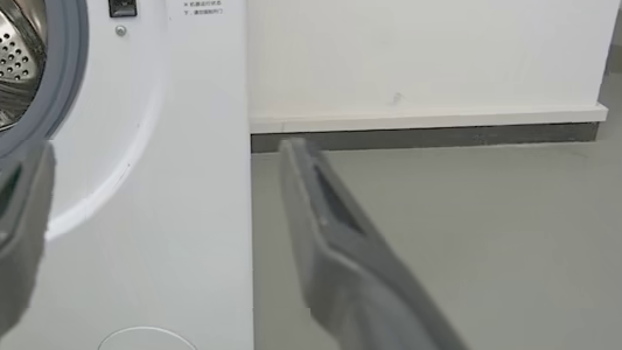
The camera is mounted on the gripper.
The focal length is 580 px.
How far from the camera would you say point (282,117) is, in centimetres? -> About 112.9 cm
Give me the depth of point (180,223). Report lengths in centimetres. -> About 52.1 cm
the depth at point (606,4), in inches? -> About 43.0 in
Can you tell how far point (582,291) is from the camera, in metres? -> About 0.902 m
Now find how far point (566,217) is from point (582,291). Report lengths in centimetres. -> About 16.5 cm
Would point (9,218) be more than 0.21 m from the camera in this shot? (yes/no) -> No
